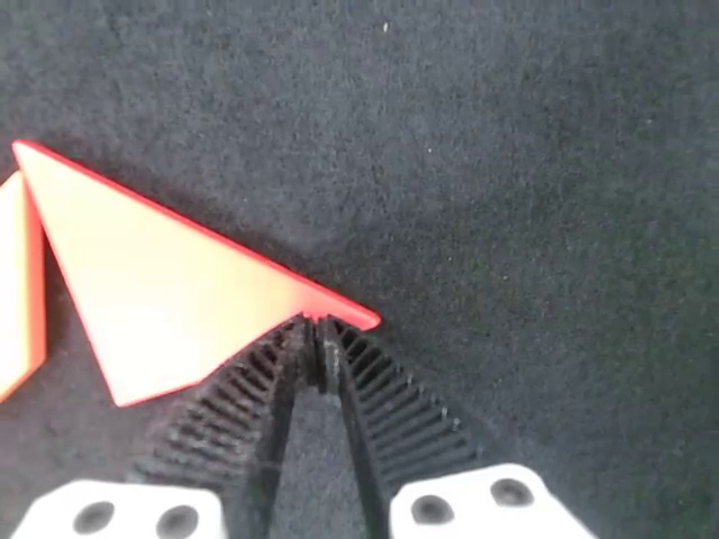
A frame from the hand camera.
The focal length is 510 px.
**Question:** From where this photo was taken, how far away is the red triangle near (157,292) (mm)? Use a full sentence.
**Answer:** In camera coordinates, the red triangle near (157,292) has a depth of 121 mm.

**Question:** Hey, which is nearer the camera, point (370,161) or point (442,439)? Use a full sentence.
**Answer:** Of point (442,439) and point (370,161), the one nearer the lens is point (442,439).

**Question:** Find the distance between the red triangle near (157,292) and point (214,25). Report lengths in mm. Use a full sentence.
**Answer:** The vector from the red triangle near (157,292) to point (214,25) has a length of 65 mm.

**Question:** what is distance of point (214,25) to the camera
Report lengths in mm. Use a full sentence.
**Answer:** The distance between the lens and point (214,25) is 123 mm.

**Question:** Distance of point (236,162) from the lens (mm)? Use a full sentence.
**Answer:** Point (236,162) is at a depth of 128 mm.

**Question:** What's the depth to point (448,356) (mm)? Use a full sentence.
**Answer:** From where the picture was taken, point (448,356) is about 135 mm away.

